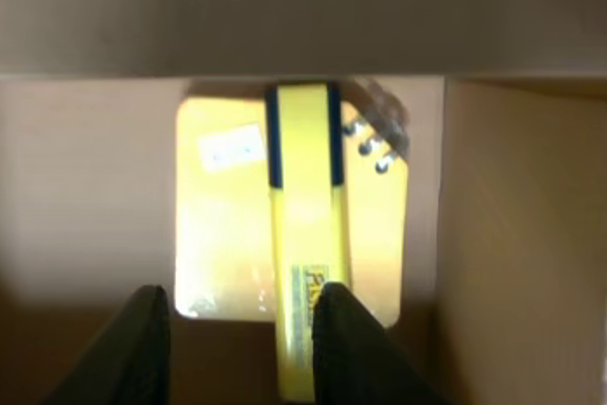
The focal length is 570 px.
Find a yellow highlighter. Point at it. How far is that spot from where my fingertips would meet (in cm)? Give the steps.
Where the fingertips would meet: pixel (237, 330), depth: about 9.5 cm
Yellow highlighter: pixel (303, 106), depth: about 17.7 cm
Ahead = object depth - fingertip depth = 17.7 - 9.5 = 8.2 cm
Right of the fingertips: about 2.1 cm
Down from the fingertips: about -4.0 cm
Total distance = sqrt(ahead^2 + right^2 + down^2) = sqrt(8.2^2 + 2.1^2 + (-4.0)^2) = 9.4 cm
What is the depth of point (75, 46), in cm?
10.8
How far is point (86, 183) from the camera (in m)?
0.21
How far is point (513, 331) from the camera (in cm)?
15.0
